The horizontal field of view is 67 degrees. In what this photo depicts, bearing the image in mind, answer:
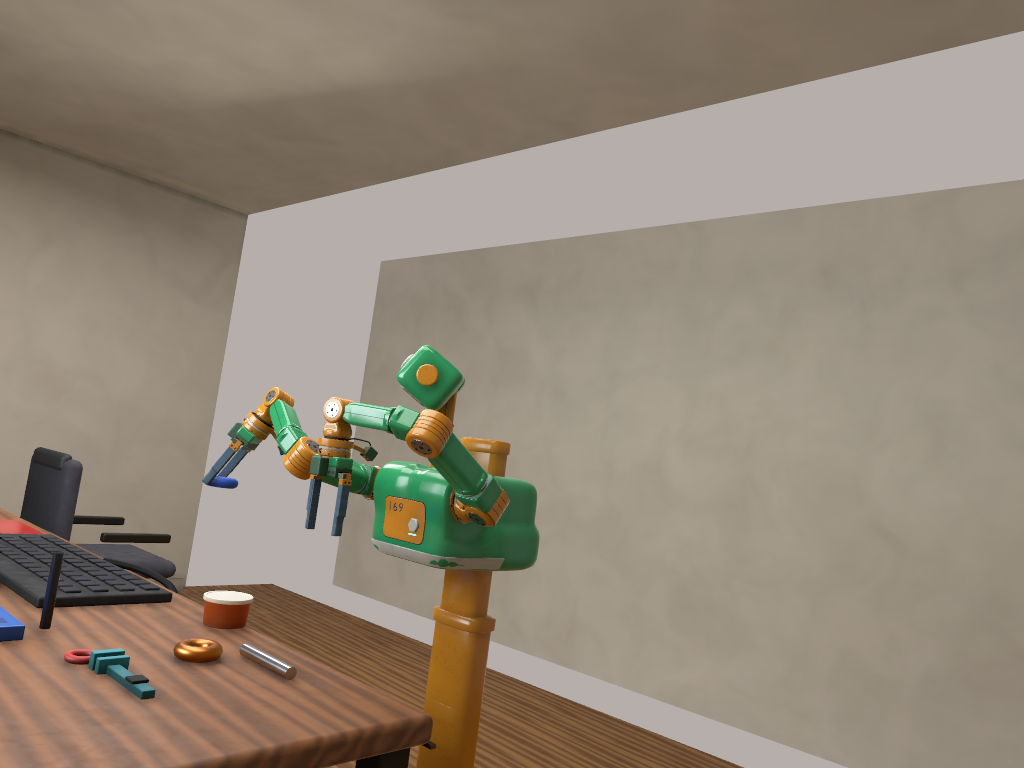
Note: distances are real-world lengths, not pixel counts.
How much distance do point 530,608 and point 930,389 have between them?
2.689 m

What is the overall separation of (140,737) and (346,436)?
61.9 cm

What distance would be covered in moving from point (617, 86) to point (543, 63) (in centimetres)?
32.5

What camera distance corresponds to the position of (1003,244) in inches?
138.20

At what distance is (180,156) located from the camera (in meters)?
4.675

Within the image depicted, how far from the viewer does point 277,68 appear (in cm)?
337.4

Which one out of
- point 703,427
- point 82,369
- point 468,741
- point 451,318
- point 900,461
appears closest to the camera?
point 468,741

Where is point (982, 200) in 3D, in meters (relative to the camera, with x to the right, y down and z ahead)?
(2.181, -0.851, 3.597)

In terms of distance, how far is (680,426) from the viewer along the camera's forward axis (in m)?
4.467

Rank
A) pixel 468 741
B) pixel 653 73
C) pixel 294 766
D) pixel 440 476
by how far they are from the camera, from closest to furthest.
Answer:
pixel 294 766 → pixel 440 476 → pixel 468 741 → pixel 653 73

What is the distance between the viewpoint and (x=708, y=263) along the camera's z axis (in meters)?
4.516

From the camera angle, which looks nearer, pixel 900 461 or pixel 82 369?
pixel 900 461

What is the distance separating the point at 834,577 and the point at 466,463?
114.69 inches

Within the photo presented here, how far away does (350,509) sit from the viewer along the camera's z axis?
6406 mm

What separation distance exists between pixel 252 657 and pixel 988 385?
3.317m

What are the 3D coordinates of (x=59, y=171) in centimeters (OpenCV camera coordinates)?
(-282.1, -132.5, 483.7)

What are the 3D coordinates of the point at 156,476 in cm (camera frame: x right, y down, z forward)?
(-244.2, 63.5, 532.9)

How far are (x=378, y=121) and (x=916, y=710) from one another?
3684mm

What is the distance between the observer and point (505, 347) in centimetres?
551.0

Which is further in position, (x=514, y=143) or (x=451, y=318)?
(x=451, y=318)

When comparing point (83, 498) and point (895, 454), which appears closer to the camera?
point (895, 454)

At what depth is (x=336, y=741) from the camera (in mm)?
1195

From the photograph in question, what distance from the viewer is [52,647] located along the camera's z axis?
1441mm
